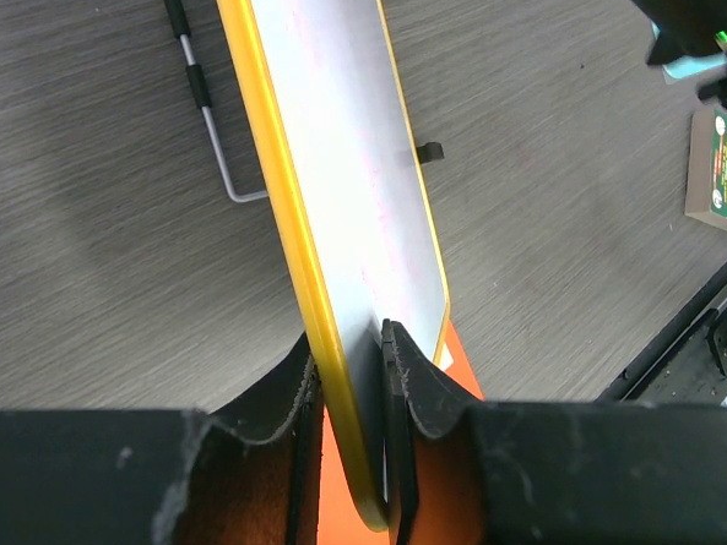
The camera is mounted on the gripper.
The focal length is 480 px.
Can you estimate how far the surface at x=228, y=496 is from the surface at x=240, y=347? 301mm
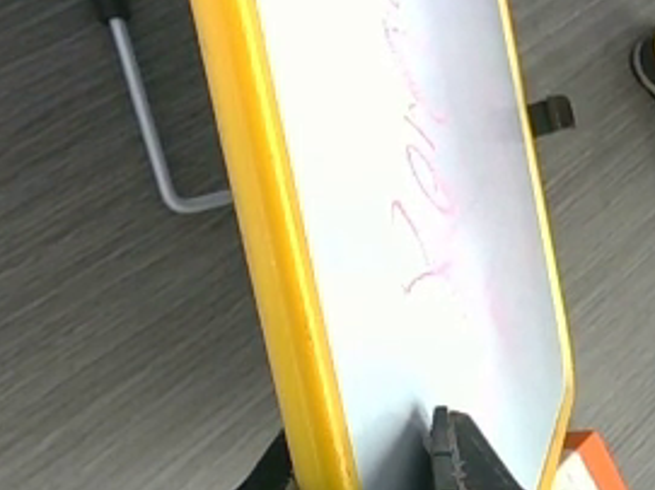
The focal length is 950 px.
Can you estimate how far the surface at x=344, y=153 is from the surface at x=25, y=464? 199mm
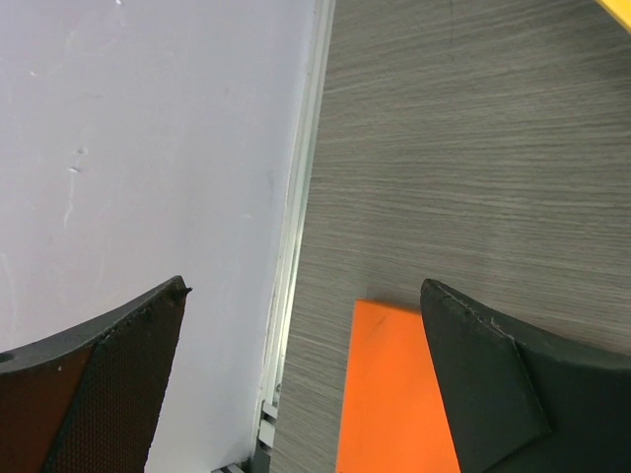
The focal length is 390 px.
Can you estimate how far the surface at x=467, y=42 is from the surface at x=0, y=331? 379mm
